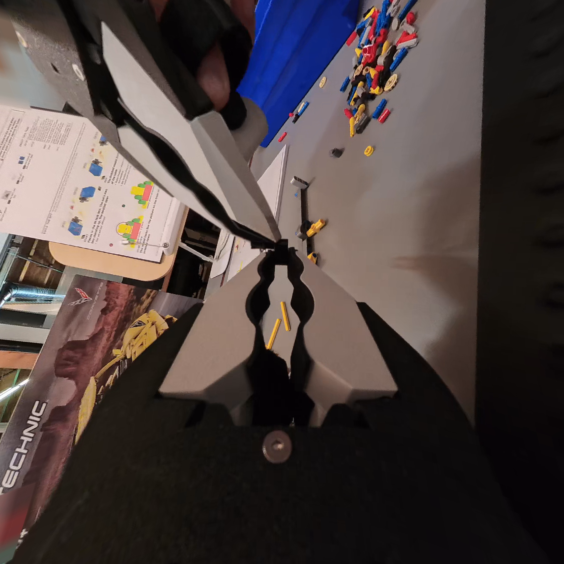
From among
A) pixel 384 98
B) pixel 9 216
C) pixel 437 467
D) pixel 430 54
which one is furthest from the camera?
pixel 9 216

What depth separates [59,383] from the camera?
1.207 feet

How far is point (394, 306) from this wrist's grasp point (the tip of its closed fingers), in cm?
7.9

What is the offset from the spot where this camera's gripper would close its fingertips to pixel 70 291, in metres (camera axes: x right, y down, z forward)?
(-0.371, 0.032, 0.261)

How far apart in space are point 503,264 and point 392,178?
114 mm

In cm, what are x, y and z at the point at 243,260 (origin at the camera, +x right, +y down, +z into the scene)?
(-7.0, -4.0, 43.6)

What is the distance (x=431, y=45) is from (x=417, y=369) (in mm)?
247

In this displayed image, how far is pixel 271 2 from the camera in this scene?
0.927 ft

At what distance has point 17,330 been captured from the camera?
2858mm

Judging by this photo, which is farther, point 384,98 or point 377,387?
point 384,98

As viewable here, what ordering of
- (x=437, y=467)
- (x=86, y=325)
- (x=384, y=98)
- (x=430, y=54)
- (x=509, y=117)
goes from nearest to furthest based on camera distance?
1. (x=437, y=467)
2. (x=509, y=117)
3. (x=430, y=54)
4. (x=384, y=98)
5. (x=86, y=325)

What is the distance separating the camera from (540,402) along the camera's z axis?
0.077 metres

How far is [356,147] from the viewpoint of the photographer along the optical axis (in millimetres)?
232

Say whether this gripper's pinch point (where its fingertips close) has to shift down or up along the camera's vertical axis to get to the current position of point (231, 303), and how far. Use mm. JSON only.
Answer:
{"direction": "down", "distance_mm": 23}

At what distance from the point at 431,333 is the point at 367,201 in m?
0.121

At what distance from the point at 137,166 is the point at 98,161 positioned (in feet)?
1.632

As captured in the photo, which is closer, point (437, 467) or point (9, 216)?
point (437, 467)

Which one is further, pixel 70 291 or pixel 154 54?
pixel 70 291

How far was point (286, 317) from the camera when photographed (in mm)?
261

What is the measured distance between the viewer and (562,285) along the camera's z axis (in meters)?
0.079

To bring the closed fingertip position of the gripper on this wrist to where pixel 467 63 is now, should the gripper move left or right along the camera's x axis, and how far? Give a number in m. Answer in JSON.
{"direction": "right", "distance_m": 0.119}

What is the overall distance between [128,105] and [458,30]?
221 millimetres

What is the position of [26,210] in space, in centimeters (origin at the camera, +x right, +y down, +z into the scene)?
(-50.9, -14.3, 47.2)

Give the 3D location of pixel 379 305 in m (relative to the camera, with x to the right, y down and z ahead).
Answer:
(0.067, 0.016, 0.164)

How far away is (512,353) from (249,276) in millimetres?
106

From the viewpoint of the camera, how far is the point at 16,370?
459.5cm

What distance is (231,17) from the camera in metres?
0.094
